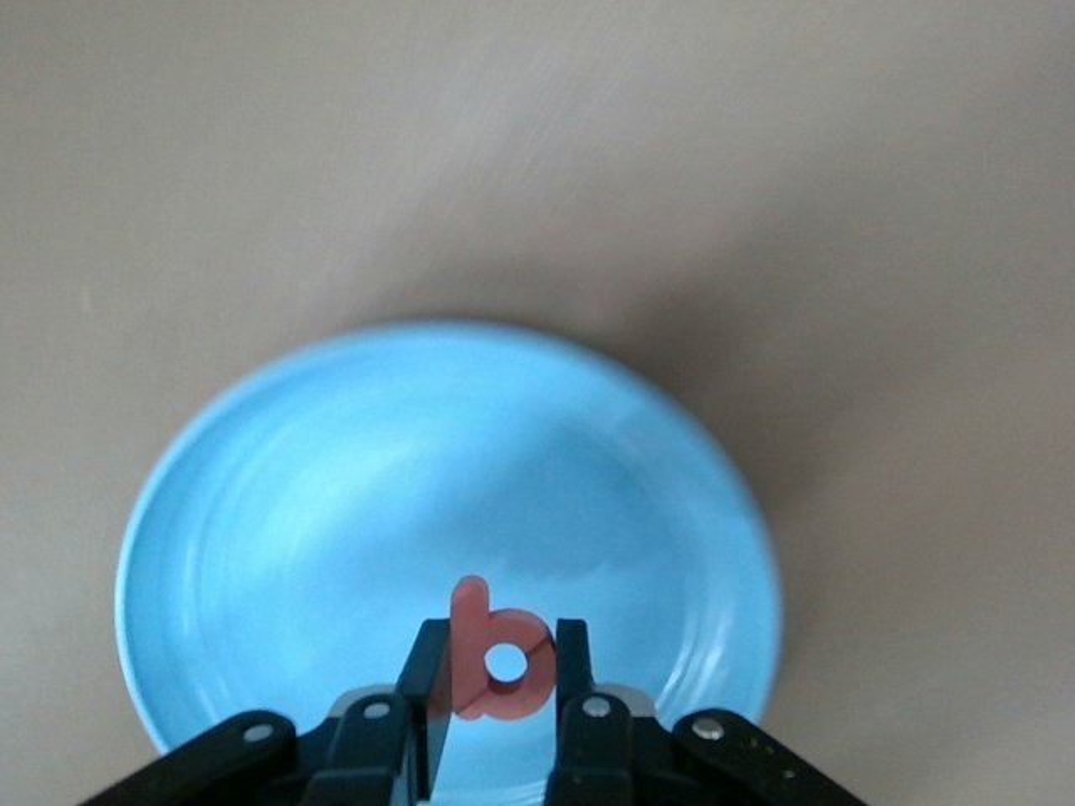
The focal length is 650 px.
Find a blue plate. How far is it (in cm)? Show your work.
Location: (400, 460)
Edge pixels: (124, 544), (758, 513)
Span in pixels = √((758 − 124)² + (544 − 513)²) = 635 px
Real span ≈ 17.9 cm
Distance from the camera = focal length × real span / span in pixels = 650 × 17.9 / 635 = 18.3 cm
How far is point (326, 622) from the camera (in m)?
0.211
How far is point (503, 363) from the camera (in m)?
0.179
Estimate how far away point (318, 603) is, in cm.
21.0
